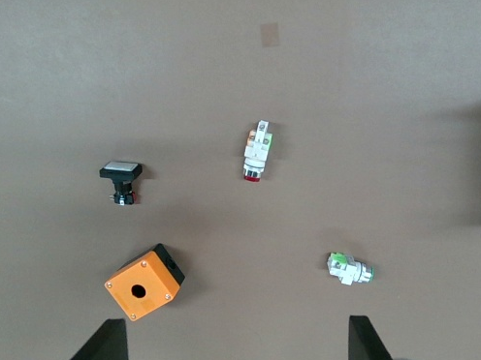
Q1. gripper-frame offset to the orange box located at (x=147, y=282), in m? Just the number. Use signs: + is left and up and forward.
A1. 0.154, -0.108, 0.356

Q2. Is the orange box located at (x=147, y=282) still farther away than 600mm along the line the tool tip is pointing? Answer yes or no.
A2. no

